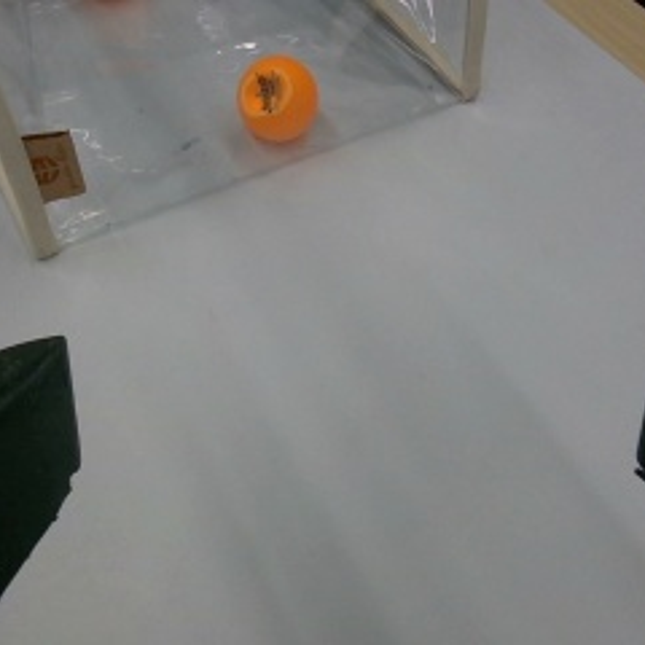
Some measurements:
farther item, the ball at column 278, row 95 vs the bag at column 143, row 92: The bag.
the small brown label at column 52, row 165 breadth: 1.6 centimeters.
